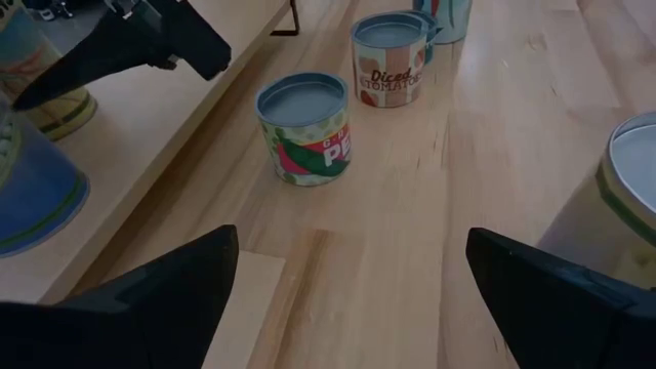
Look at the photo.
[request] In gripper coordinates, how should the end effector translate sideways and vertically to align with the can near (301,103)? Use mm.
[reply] You'd move 31 millimeters left and 32 millimeters up.
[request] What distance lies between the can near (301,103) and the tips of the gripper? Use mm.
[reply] 151 millimeters from the fingertips.
